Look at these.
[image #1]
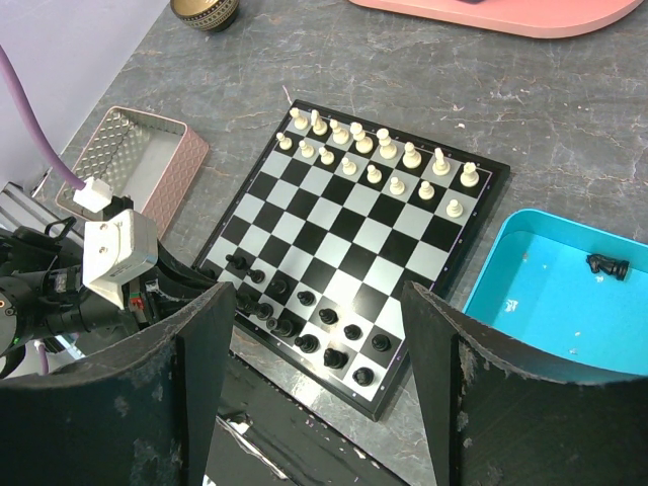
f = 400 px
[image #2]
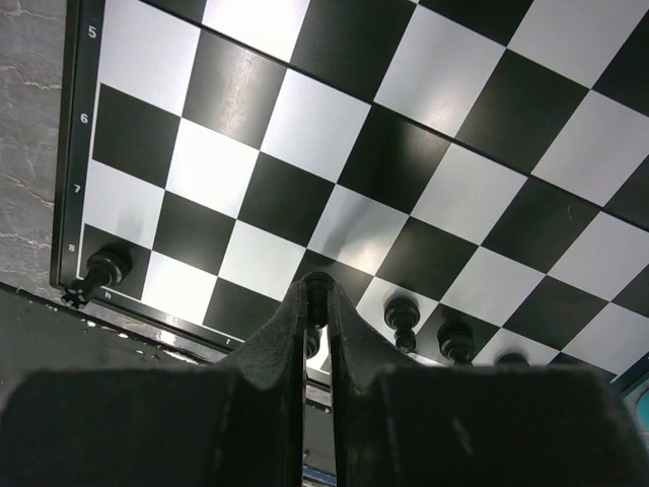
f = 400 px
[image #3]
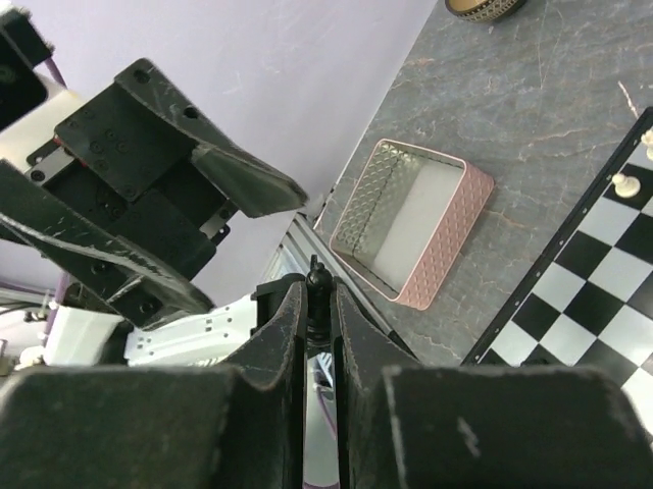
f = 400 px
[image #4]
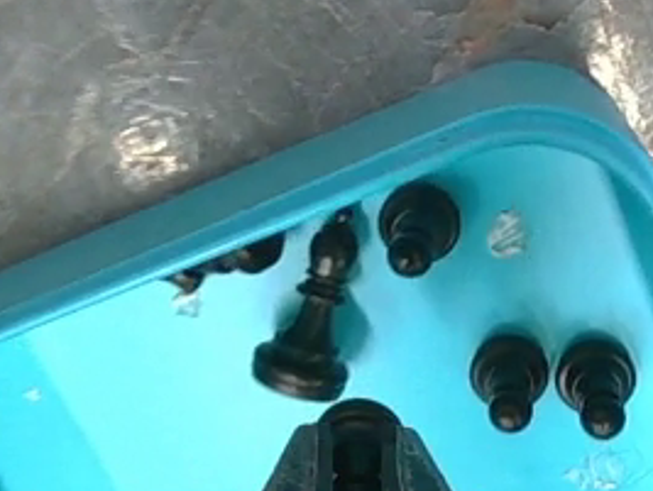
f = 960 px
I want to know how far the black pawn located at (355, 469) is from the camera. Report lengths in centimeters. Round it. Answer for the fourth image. 14
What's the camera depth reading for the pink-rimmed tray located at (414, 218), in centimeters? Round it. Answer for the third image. 52
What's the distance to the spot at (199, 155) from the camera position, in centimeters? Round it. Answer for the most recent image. 19
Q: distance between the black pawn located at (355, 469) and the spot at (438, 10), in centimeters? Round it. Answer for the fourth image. 9
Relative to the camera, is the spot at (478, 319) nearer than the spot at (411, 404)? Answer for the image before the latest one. no
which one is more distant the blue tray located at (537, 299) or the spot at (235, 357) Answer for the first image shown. spot at (235, 357)
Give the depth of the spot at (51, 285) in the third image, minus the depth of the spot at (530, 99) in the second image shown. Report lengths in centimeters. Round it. 54
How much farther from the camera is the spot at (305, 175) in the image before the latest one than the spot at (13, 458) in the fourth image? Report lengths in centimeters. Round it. 53
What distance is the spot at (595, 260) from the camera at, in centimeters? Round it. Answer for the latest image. 18
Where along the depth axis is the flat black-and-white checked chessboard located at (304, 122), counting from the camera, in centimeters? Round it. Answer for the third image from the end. 14
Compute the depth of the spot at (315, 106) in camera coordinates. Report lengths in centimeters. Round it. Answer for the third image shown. 69
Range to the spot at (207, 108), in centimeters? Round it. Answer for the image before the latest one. 63
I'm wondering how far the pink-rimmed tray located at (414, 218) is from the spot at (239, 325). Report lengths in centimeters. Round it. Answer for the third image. 25
